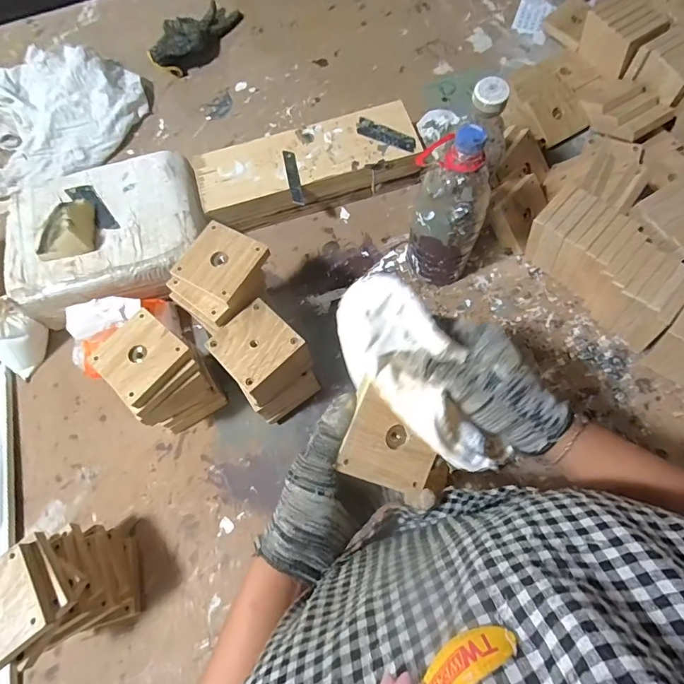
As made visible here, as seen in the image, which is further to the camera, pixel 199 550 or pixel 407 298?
pixel 199 550

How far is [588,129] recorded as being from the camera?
722mm

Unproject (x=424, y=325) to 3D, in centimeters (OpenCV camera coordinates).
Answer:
(6.0, -1.2, 31.2)

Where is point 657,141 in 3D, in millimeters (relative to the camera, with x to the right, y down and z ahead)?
(520, -330, 707)

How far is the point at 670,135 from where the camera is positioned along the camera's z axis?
0.699 metres

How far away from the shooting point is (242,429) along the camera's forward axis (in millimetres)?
573

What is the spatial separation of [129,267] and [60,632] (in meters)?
0.411

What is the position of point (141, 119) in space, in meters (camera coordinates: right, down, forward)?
(-0.367, -0.407, 0.786)

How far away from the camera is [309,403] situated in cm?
58.2

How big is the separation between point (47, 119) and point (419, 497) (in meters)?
0.840

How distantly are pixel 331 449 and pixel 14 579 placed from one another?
32.8 cm

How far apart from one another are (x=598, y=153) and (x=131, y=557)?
32.26 inches

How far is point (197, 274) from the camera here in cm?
47.7

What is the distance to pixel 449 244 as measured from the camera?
1.775 ft

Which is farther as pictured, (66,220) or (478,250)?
(478,250)

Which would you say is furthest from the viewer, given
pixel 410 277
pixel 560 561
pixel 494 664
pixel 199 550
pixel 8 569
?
pixel 410 277

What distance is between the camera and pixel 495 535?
21.9 centimetres

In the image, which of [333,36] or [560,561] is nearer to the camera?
[560,561]

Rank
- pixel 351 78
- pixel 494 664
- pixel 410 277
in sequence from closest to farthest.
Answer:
pixel 494 664 < pixel 410 277 < pixel 351 78

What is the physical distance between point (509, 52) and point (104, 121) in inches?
29.70

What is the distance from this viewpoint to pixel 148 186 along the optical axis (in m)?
0.613

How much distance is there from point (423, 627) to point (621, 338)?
533 millimetres

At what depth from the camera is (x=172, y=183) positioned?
2.018 feet
